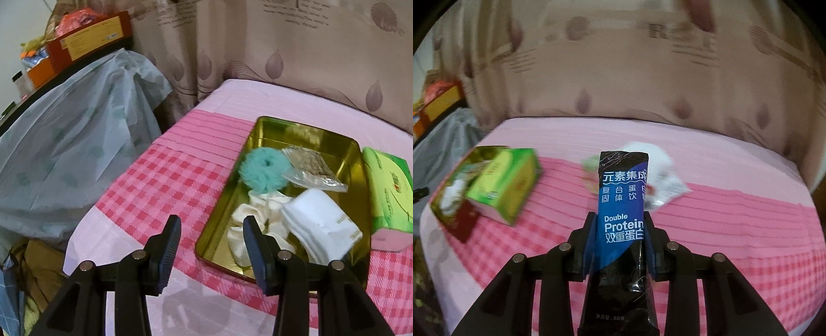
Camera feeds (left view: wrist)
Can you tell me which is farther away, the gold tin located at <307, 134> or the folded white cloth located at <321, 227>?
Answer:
The gold tin
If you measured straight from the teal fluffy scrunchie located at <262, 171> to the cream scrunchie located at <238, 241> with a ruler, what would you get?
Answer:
9.4 centimetres
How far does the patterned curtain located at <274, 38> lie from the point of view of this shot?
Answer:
37.4 centimetres
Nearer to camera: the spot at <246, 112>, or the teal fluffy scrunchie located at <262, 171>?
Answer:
The teal fluffy scrunchie located at <262, 171>
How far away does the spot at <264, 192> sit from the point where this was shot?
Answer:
20.9 centimetres
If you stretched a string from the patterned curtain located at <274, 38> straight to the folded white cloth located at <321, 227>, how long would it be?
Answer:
46.9 centimetres
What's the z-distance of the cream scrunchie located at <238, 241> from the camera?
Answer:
17.5 centimetres
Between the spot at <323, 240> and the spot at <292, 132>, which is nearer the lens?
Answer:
The spot at <323, 240>
